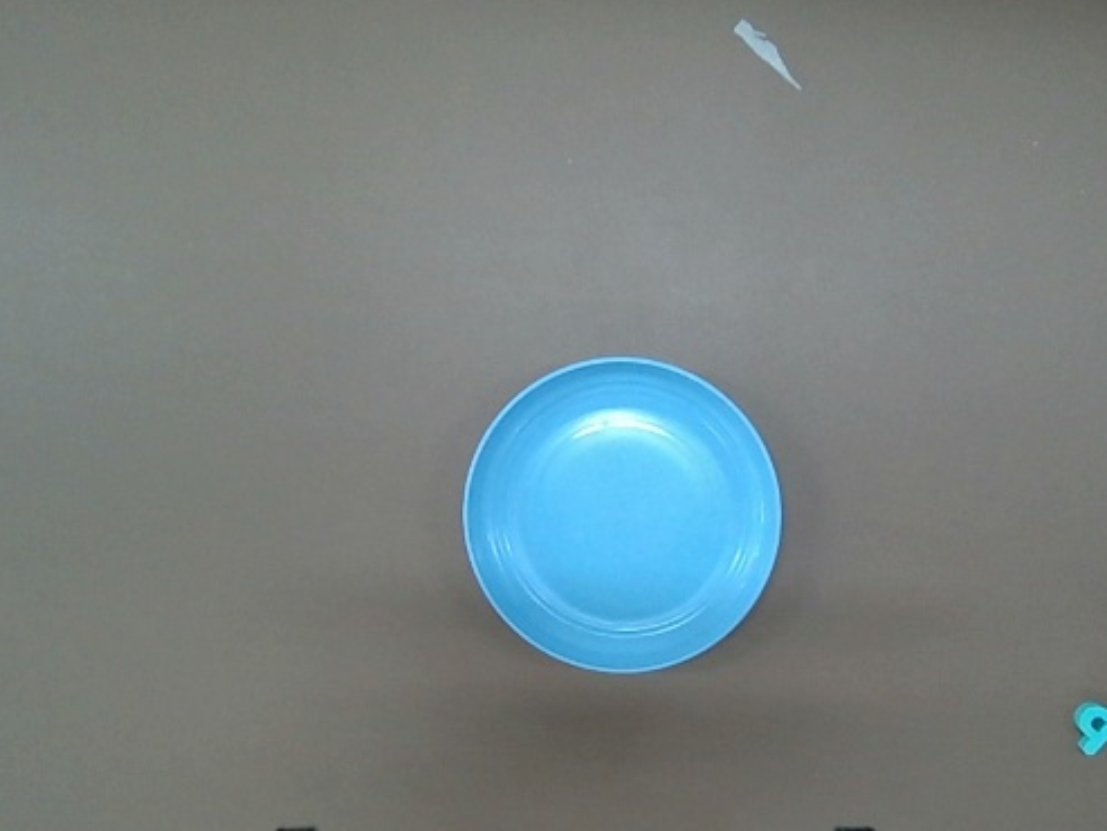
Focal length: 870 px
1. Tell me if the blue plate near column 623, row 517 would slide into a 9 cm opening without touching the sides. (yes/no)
no
